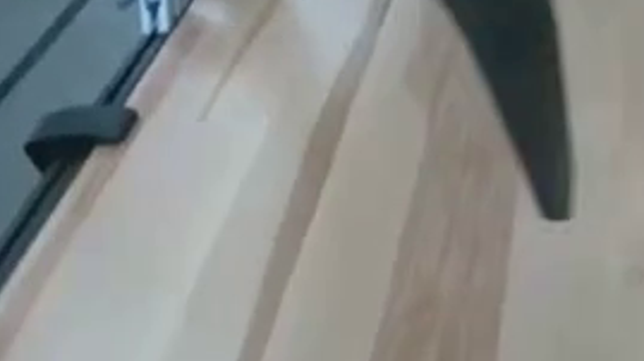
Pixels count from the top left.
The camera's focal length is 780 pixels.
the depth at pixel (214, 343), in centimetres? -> Approximately 31.1 cm.
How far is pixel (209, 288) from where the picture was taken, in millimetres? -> Approximately 336 mm.
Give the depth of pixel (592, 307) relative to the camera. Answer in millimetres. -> Approximately 266 mm.
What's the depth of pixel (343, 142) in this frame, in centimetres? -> Approximately 38.3 cm.
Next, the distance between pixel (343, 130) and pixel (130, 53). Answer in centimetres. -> Approximately 18.2 cm.
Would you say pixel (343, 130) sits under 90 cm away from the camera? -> Yes.
